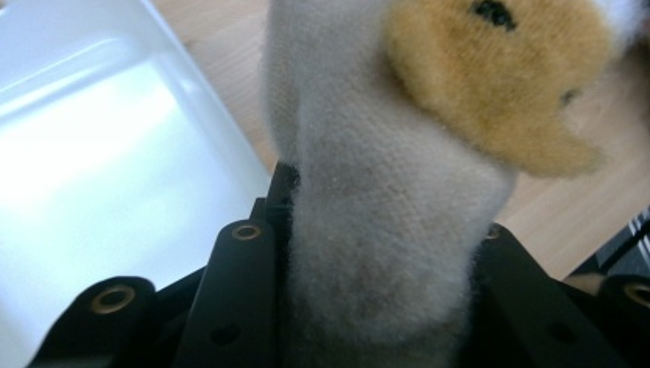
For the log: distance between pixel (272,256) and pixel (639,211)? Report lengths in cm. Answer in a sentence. A string stretched from pixel (272,256) to pixel (639,211) would measure 45.1 centimeters.
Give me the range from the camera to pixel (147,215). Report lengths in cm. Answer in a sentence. Pixel (147,215) lies at roughly 25.0 centimeters from the camera.
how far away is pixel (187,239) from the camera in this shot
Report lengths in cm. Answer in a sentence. The range from the camera to pixel (187,239) is 25.5 centimeters.
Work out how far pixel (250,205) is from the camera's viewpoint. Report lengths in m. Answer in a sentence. The estimated depth of pixel (250,205) from the camera is 0.268 meters.
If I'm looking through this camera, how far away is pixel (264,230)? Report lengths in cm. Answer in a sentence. Measured from the camera, pixel (264,230) is 7.9 centimeters away.
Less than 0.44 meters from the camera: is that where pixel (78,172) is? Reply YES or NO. YES
